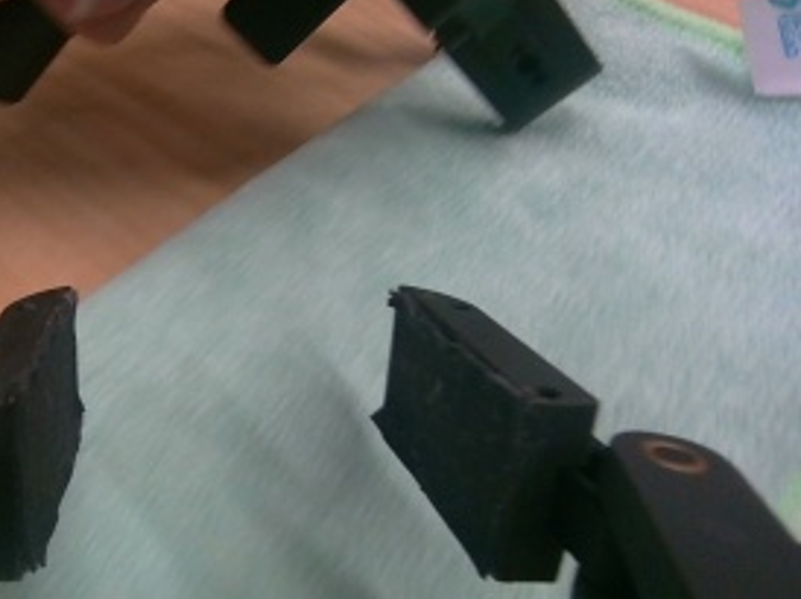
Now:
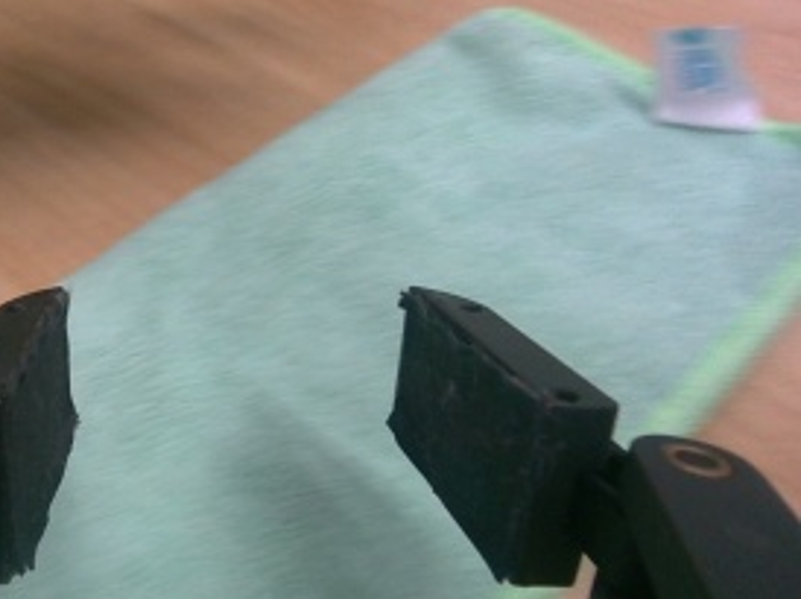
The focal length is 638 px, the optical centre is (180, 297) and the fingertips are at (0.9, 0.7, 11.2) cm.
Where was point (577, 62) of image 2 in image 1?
[654, 34]
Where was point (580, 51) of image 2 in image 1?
[655, 19]
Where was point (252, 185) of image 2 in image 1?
[277, 194]
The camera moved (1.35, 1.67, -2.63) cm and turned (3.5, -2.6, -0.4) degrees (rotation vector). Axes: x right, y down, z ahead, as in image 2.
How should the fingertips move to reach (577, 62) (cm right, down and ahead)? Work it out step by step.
Same point in image 1: (654, 34)
Lens distortion: small
Corrected for the turn = (654, 34) rotated by (-3.5, 2.6, 0.4) degrees = (690, 74)
Disparity in x = 690 - 577 = 113 px
Pixels from centre = 690 - 180 = 510 px
Depth = (focal length * move right - pixels from centre * move ahead) / disparity = (638 * 1.35 - 510 * (-2.63)) / 113 = (861.3 - (-1341.3)) / 113 = 2202.6 / 113 = 19.5 cm
Right of the camera ~ 12.3 cm
Down from the camera ~ -7.3 cm
Offset = (right, down, depth) - fingertips = (12.3, -7.3, 19.5) - (0.9, 0.7, 11.2) = (11.4, -8.0, 8.3) cm
Would the fingertips close on that exact spot? no
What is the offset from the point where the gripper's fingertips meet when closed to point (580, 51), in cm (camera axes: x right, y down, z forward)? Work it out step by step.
Same point in image 1: (655, 19)
Lens distortion: small
Corrected for the turn = (655, 19) rotated by (-3.5, 2.6, 0.4) degrees = (691, 59)
Disparity in x = 691 - 580 = 111 px
Pixels from centre = 691 - 180 = 511 px
Depth = (focal length * move right - pixels from centre * move ahead) / disparity = (638 * 1.35 - 511 * (-2.63)) / 111 = (861.3 - (-1343.93)) / 111 = 2205.23 / 111 = 19.9 cm
Right of the camera ~ 12.7 cm
Down from the camera ~ -7.7 cm
Offset = (right, down, depth) - fingertips = (12.7, -7.7, 19.9) - (0.9, 0.7, 11.2) = (11.8, -8.4, 8.7) cm
Would the fingertips close on that exact spot? no
